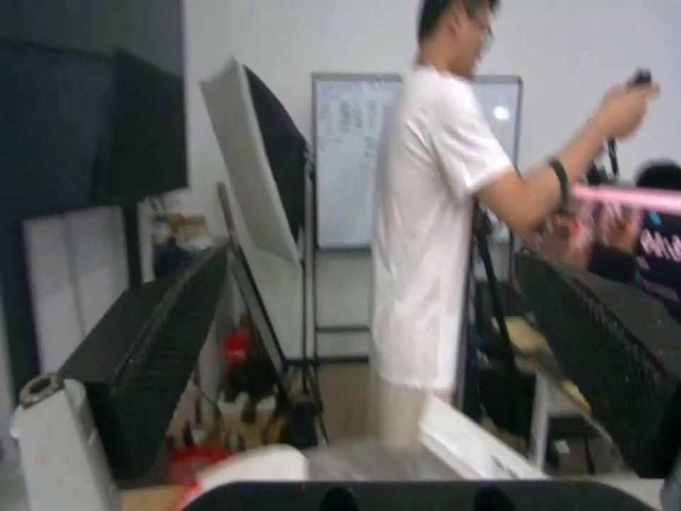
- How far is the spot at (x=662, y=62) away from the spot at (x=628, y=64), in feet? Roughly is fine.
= 1
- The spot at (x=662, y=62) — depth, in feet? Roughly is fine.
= 9
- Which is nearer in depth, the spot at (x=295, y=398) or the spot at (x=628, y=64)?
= spot at (x=295, y=398)
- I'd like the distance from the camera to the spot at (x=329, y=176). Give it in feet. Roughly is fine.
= 8
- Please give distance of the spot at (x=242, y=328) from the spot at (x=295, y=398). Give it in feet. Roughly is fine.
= 2
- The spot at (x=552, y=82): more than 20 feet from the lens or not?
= No
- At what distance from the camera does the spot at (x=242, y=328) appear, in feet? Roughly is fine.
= 8
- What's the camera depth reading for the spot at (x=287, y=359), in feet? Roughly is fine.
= 9
